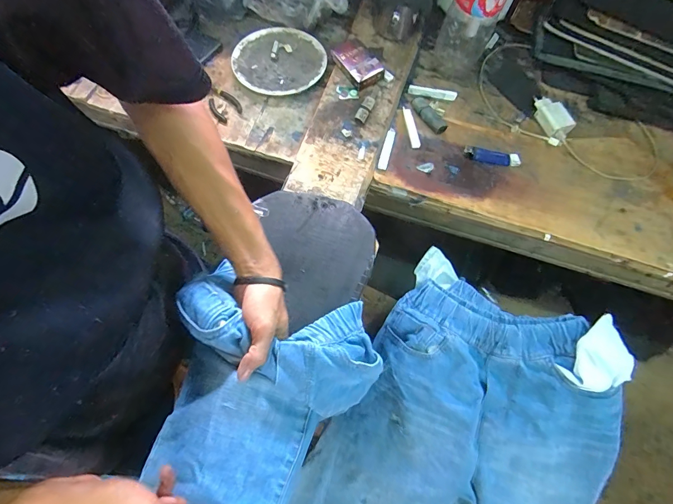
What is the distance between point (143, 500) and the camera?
31.1cm

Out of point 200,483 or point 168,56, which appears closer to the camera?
point 168,56

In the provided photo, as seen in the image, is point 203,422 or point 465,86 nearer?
point 203,422

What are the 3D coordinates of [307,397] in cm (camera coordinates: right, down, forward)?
(-3.3, 16.6, 42.0)

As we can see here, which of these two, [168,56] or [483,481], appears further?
[483,481]

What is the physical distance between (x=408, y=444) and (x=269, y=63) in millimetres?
712

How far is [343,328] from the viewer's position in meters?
0.463

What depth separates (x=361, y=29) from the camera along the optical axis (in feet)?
2.384

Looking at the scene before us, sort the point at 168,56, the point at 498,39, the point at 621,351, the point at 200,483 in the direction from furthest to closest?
the point at 498,39, the point at 621,351, the point at 200,483, the point at 168,56

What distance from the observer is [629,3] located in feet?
2.305

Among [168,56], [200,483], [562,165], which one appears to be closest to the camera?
[168,56]

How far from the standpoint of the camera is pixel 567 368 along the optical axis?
1.734 feet

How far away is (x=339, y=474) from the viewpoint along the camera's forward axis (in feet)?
2.252

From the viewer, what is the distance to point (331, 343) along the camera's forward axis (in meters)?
0.435

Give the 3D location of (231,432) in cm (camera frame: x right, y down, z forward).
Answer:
(-11.3, 19.6, 40.0)

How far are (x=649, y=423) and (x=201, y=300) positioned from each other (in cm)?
153.5

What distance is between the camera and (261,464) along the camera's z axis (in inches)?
15.76

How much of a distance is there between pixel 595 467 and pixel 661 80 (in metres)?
0.674

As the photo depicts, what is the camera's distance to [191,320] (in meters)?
0.411

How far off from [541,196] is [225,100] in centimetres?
56.7

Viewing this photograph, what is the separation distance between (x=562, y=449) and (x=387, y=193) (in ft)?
1.539

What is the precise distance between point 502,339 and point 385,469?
0.970ft

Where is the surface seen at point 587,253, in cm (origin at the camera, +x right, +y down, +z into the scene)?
(41.7, 0.2, 61.5)
